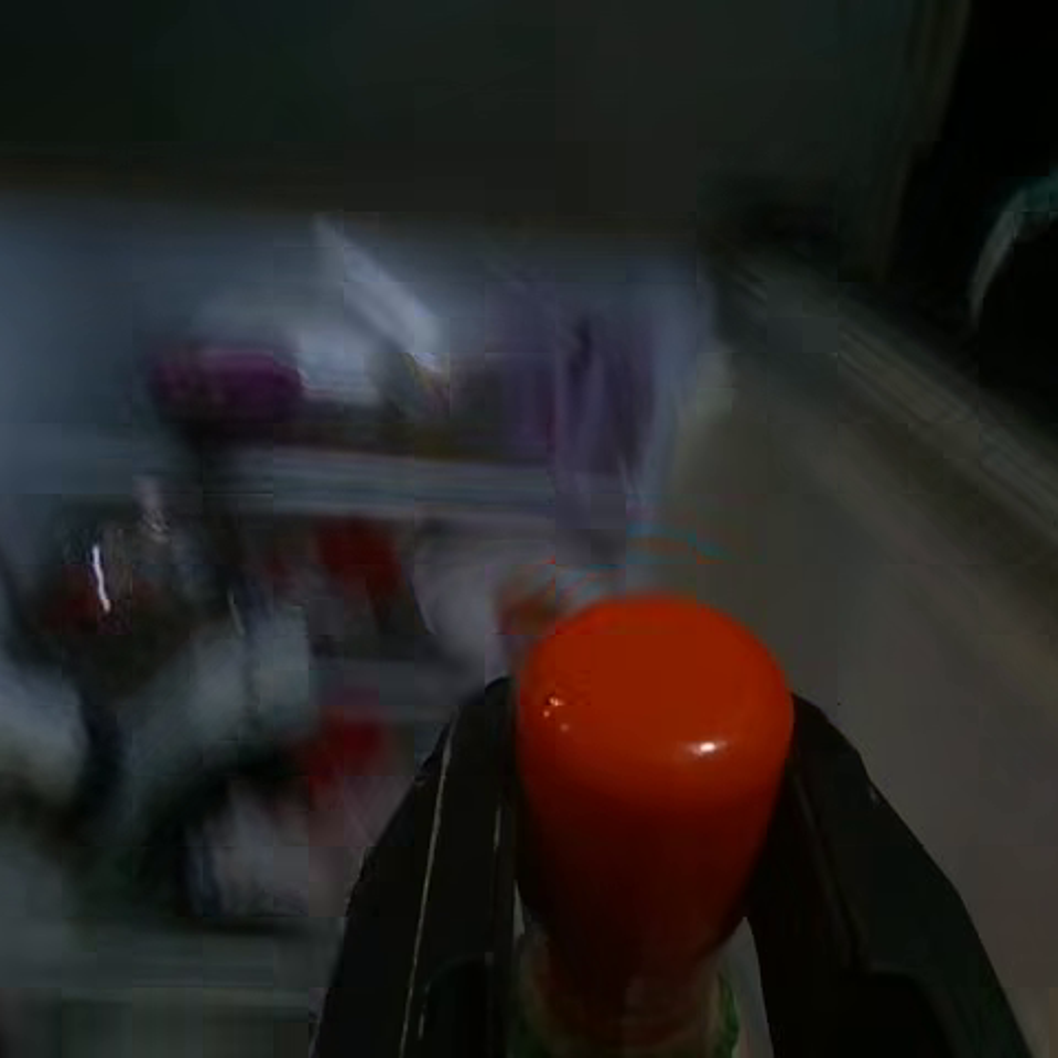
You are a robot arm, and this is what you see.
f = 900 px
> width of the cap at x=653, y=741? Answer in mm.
Around 21 mm across.
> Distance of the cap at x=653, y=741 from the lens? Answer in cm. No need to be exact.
Estimated at 7 cm.
